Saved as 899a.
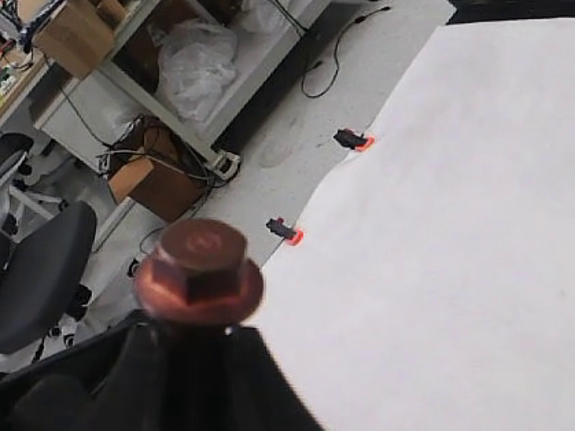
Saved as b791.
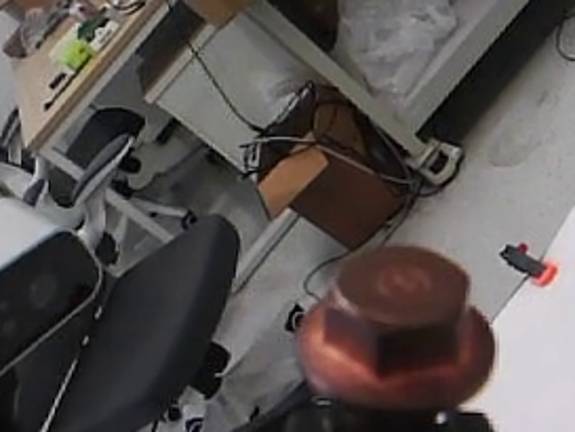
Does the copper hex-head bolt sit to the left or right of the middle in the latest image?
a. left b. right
b.
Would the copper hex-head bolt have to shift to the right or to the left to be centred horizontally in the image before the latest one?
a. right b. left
a.
